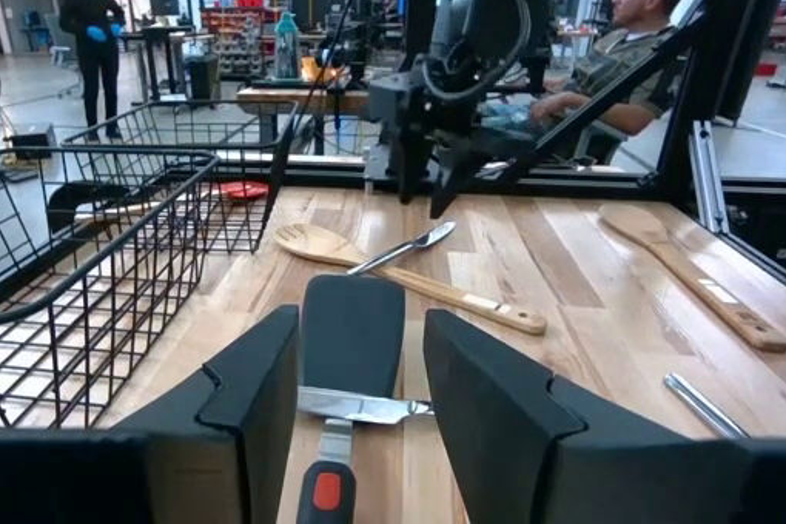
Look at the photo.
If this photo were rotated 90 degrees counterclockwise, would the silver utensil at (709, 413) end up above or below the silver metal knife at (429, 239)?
above
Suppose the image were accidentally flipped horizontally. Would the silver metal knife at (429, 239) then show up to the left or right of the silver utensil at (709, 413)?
right
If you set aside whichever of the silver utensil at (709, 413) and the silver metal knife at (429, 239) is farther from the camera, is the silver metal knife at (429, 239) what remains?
no
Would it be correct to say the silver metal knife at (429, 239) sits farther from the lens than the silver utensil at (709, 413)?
yes
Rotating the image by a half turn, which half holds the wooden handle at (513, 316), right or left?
left
